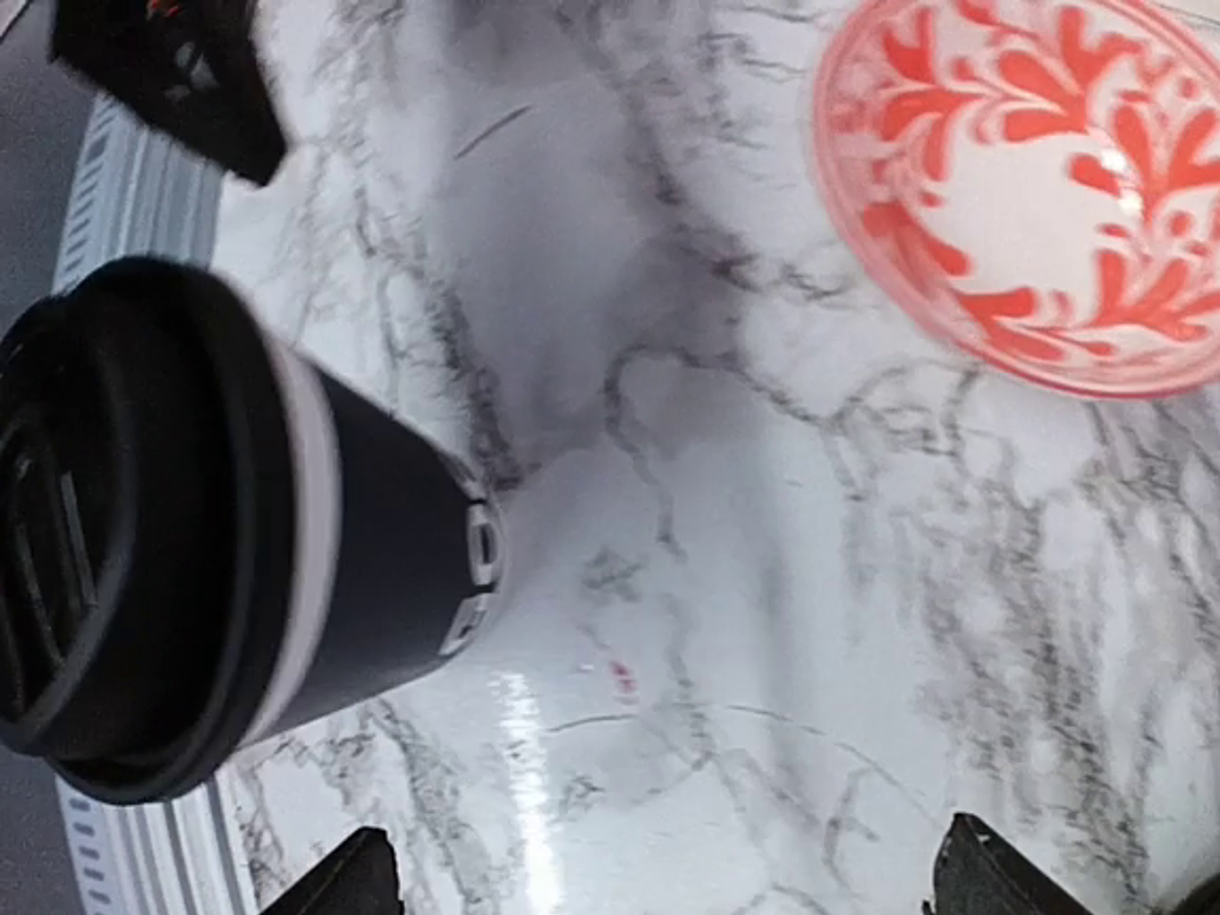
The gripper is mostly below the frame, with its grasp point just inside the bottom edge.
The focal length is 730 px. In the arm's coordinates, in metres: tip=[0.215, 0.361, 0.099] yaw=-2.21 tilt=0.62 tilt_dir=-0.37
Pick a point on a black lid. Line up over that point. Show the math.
Black lid: at (149, 524)
Going straight down, the gripper lands at: (729, 753)
Gap right in the picture ≈ -0.056 m
Gap up in the picture ≈ 0.047 m
Picture right, in the arm's axes = (cos(yaw), sin(yaw)) = (cos(-2.21), sin(-2.21)) = (-0.597, -0.803)
Picture up, in the arm's axes = (-sin(yaw), cos(yaw)) = (0.803, -0.597)
Move = gap right × picture right + gap up × picture up = -0.056 × (-0.597, -0.803) + 0.047 × (0.803, -0.597) = (0.071, 0.017) m
Target = tip + move = (0.215, 0.361) + (0.071, 0.017) = (0.286, 0.378) m
Distance to move = √(0.071² + 0.017²) = 0.073 m
Lined up already (within 0.02 m)? 0.073 ≥ 0.02, so no
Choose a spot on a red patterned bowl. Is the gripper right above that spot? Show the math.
Red patterned bowl: at (1047, 170)
Going straight down, the gripper lands at: (729, 753)
Gap right in the picture ≈ 0.093 m
Gap up in the picture ≈ 0.149 m
Picture right, in the arm's axes = (cos(yaw), sin(yaw)) = (cos(-2.21), sin(-2.21)) = (-0.597, -0.803)
Picture up, in the arm's axes = (-sin(yaw), cos(yaw)) = (0.803, -0.597)
Move = gap right × picture right + gap up × picture up = 0.093 × (-0.597, -0.803) + 0.149 × (0.803, -0.597) = (0.064, -0.164) m
Target = tip + move = (0.215, 0.361) + (0.064, -0.164) = (0.279, 0.197) m
Distance to move = √(0.064² + (-0.164)²) = 0.176 m
Lined up (within 0.02 m)? 0.176 ≥ 0.02, so no
